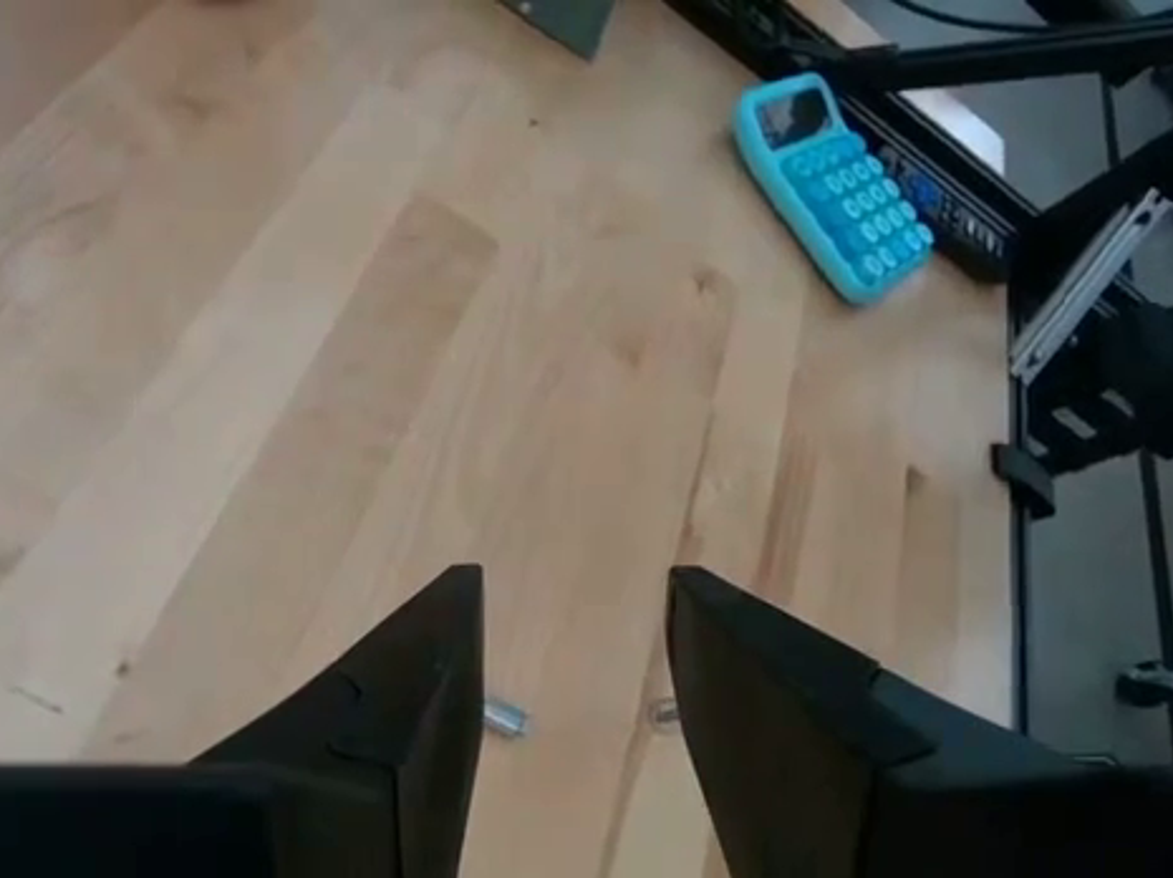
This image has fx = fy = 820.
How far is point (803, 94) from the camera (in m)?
0.554
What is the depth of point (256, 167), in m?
0.361
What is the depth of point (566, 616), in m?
0.346
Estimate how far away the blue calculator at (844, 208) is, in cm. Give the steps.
Actual size ≈ 15.4 cm
Endpoints: (758, 87), (895, 280)
Size in the image = sqrt((895 - 758)^2 + (280 - 87)^2) = 237 px
Depth = focal length * actual size / size in the image = 820 * 15.4 / 237 = 53.3 cm
